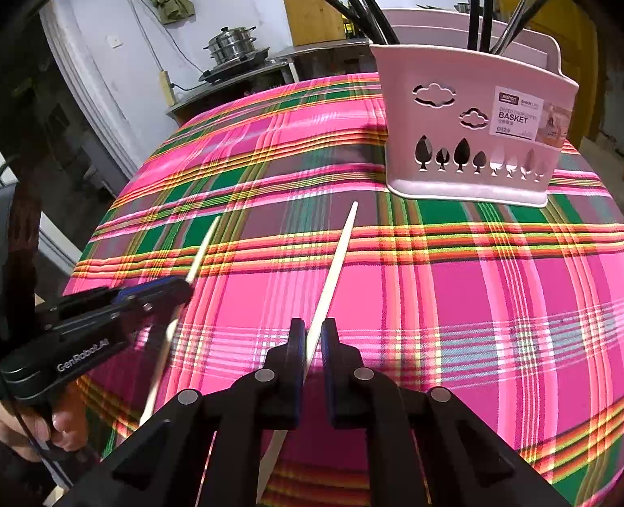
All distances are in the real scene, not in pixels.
Between point (281, 58) and point (157, 356), the distance is 1.25m.
The estimated depth of point (157, 356) from the camera is 0.14m.
The distance of point (228, 414) from point (248, 117) is about 0.44m.
Depth-wise, of point (248, 117) and point (318, 415), the nearer is point (318, 415).
Of point (424, 246) and point (281, 58), the one in front from the camera's view is point (424, 246).
Going straight from point (424, 246) to point (494, 382) covers 0.09m.
The camera is separated from point (494, 382) by 0.09m.
The range from the camera to point (228, 414) is 0.06m.
